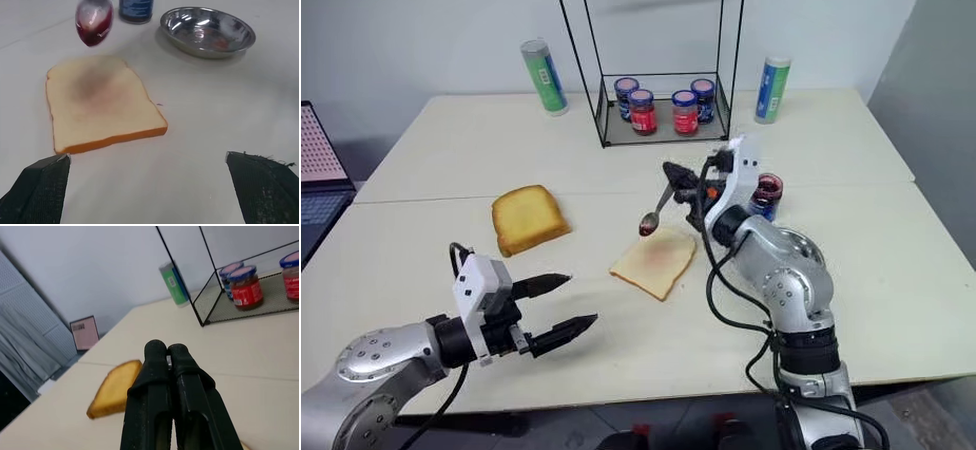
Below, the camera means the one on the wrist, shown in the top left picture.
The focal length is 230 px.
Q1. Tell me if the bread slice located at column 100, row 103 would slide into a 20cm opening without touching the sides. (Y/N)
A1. Y

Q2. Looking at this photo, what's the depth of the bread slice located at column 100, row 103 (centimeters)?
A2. 22.7cm.

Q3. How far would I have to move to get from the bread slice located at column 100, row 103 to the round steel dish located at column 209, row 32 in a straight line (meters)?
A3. My estimate is 0.249m.

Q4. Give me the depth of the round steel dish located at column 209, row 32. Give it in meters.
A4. It's about 0.362m away.

